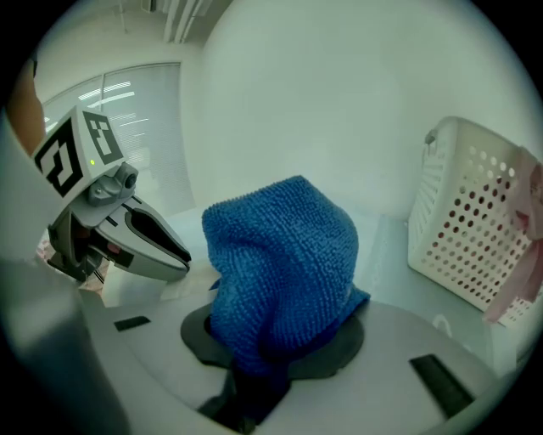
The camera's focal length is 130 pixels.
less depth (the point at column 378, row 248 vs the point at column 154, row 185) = point at column 378, row 248
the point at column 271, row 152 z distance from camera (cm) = 61.0
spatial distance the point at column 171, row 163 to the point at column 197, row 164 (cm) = 37.6
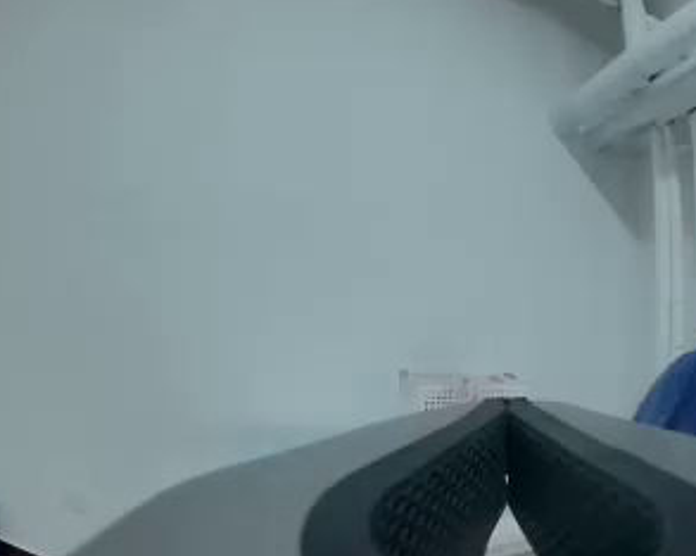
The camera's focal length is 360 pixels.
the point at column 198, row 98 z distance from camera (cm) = 116.2
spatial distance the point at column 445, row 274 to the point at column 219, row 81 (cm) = 99.9
